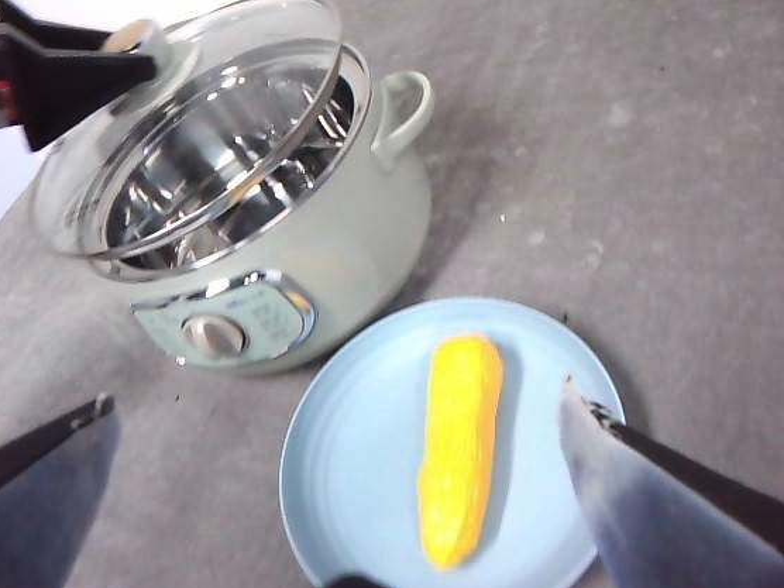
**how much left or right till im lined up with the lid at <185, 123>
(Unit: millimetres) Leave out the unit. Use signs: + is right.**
-127

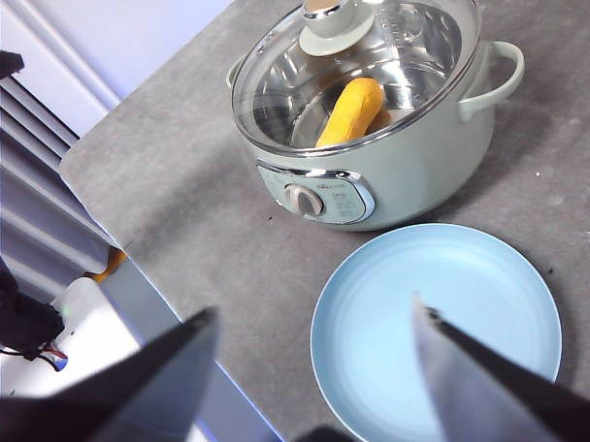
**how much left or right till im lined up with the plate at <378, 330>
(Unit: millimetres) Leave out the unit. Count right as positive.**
55

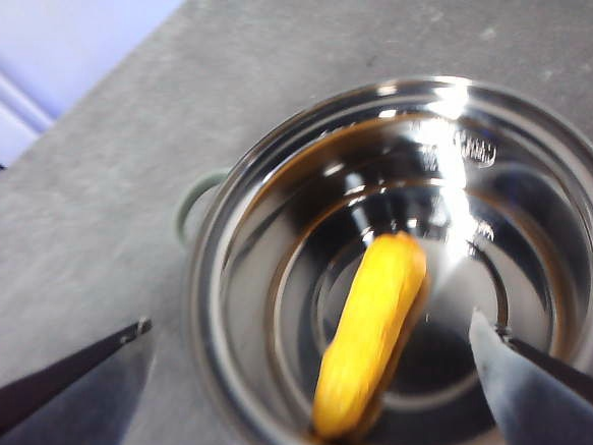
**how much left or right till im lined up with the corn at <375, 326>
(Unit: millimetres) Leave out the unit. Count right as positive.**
36

